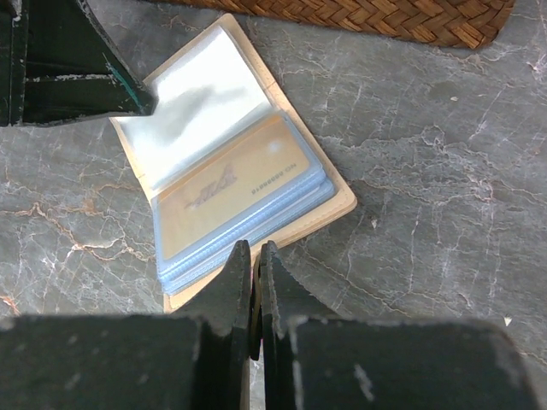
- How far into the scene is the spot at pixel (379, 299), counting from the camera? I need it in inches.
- 7.2 in
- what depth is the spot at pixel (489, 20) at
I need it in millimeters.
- 172 mm
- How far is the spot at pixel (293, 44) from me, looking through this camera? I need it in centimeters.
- 21.9 cm
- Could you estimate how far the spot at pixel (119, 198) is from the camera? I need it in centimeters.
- 23.4 cm
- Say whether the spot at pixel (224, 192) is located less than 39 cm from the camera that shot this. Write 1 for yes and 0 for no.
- 1
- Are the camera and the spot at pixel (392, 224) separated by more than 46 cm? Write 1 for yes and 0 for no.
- 0
